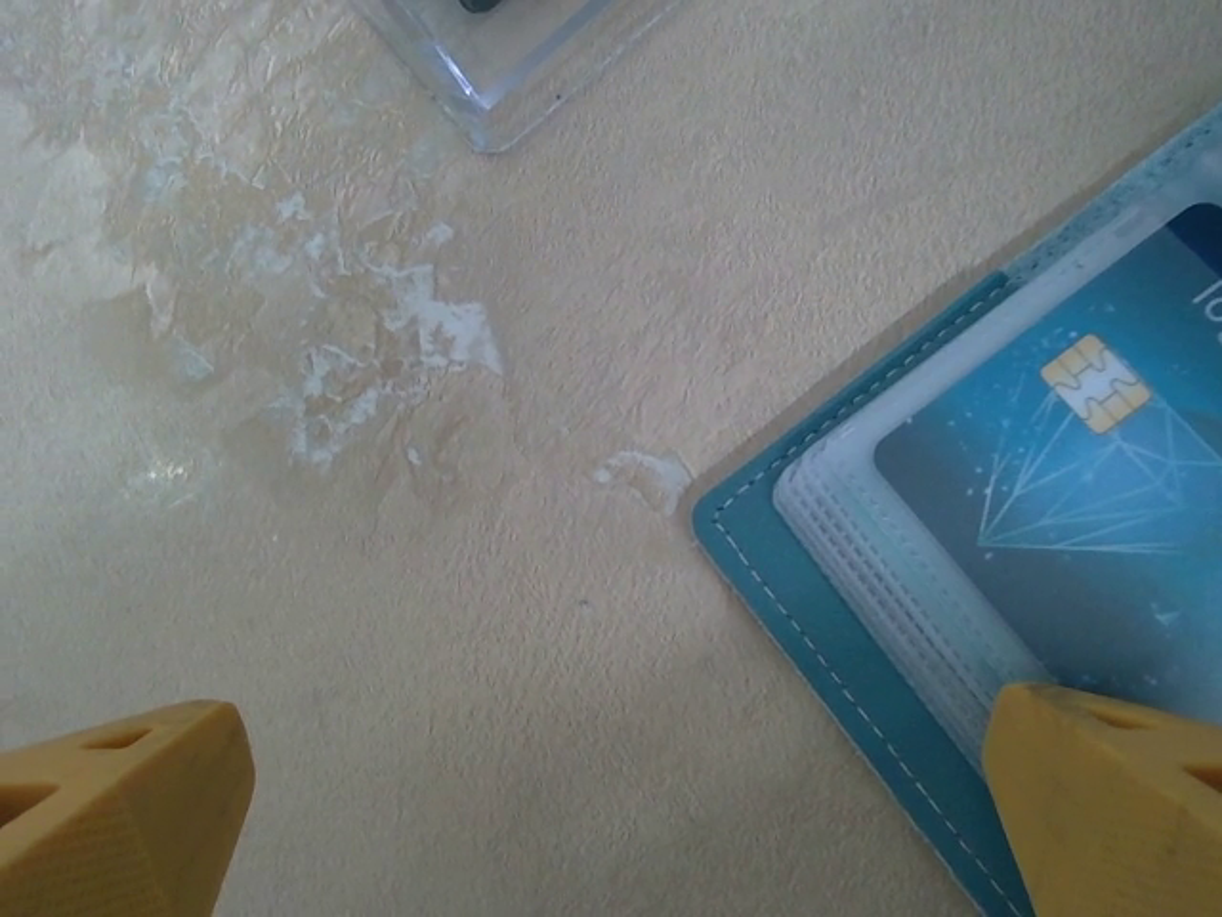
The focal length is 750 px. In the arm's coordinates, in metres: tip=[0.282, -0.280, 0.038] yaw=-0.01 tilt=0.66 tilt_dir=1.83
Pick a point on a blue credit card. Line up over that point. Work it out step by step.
Blue credit card: pixel (1062, 469)
Going straight down, the gripper lands at: (637, 701)
Offset right in the picture ≈ 0.058 m
Offset up in the picture ≈ 0.033 m
Picture right, in the arm's axes = (cos(yaw), sin(yaw)) = (cos(-0.01), sin(-0.01)) = (1.000, -0.010)
Picture up, in the arm's axes = (-sin(yaw), cos(yaw)) = (0.010, 1.000)
Move = offset right · picture right + offset up · picture up = 0.058 · (1.000, -0.010) + 0.033 · (0.010, 1.000) = (0.058, 0.032) m
New position = tip + move = (0.282, -0.280) + (0.058, 0.032) = (0.340, -0.248) m
Length of the move = √(0.058² + 0.032²) = 0.066 m
Lined up before moving (within 0.02 m)? 0.066 ≥ 0.02, so no
